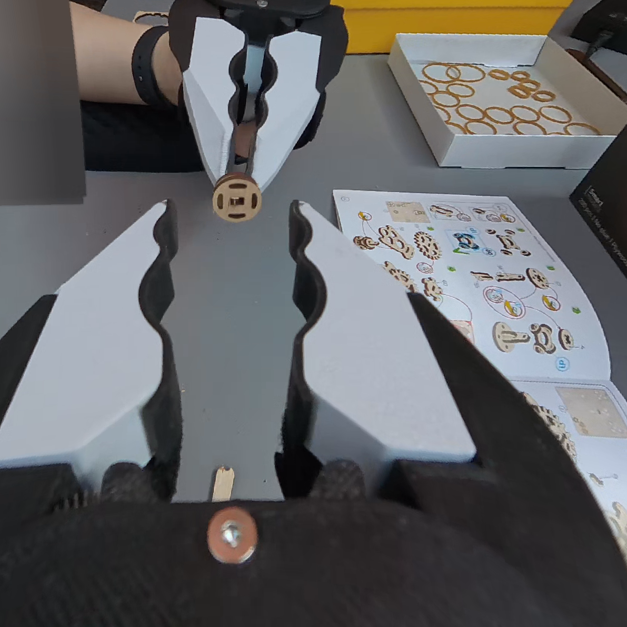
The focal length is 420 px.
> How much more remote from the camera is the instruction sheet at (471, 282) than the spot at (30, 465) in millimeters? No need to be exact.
Around 229 millimetres, I think.
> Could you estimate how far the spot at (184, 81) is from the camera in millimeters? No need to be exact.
Its depth is about 167 millimetres.
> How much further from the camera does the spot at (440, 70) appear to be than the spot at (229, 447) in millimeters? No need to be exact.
236 millimetres more distance.
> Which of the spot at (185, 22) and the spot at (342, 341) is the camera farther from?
The spot at (185, 22) sits farther back.
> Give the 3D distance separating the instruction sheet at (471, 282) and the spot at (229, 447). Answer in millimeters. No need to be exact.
Approximately 178 millimetres.
